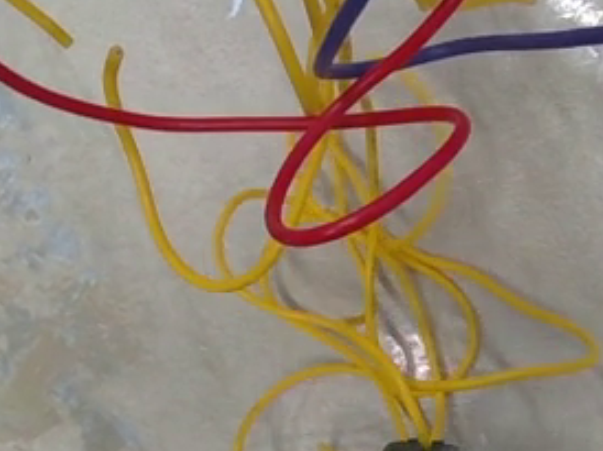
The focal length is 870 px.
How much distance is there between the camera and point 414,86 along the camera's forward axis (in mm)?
188

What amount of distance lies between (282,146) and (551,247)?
0.064m

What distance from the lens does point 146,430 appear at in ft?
0.669

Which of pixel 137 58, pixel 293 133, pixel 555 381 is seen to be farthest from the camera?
pixel 137 58

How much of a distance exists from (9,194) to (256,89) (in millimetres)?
70

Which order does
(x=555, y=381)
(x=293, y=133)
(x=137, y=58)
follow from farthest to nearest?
(x=137, y=58)
(x=293, y=133)
(x=555, y=381)

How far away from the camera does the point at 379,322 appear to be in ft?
0.601

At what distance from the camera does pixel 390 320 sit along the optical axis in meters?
0.182

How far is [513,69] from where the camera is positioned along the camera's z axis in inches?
7.07

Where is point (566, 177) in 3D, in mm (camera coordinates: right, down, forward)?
(53, -10, 171)

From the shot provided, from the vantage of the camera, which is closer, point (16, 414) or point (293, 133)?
point (293, 133)

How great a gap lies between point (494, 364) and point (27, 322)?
0.117 m

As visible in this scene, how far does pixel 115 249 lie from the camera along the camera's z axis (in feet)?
0.703

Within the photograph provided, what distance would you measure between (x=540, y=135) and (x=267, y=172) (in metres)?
0.061

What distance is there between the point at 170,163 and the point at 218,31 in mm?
32

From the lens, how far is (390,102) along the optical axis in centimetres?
19.0

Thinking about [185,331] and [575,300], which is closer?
[575,300]

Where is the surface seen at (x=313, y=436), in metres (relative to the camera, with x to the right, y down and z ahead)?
(0.002, 0.046, 0.186)

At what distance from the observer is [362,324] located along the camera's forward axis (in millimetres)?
185

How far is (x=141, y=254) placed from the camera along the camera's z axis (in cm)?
21.1

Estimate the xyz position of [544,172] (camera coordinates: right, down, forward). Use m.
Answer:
(0.049, -0.011, 0.174)

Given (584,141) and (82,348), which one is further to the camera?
(82,348)

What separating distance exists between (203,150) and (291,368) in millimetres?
54
